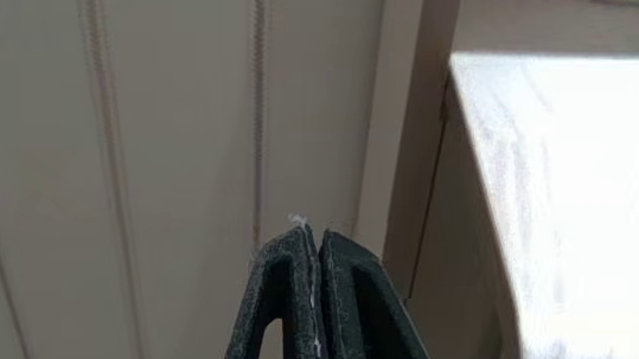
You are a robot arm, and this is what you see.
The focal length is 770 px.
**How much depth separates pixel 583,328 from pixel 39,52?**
Roughly 120 mm farther from the camera.

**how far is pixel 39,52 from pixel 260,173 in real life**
About 145 mm, straight-line.

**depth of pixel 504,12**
Maybe 440 mm.

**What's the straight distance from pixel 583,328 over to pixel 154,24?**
My estimate is 257 mm.

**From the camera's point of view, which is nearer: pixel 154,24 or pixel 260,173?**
Should be pixel 154,24.

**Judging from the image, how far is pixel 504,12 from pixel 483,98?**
approx 75 mm

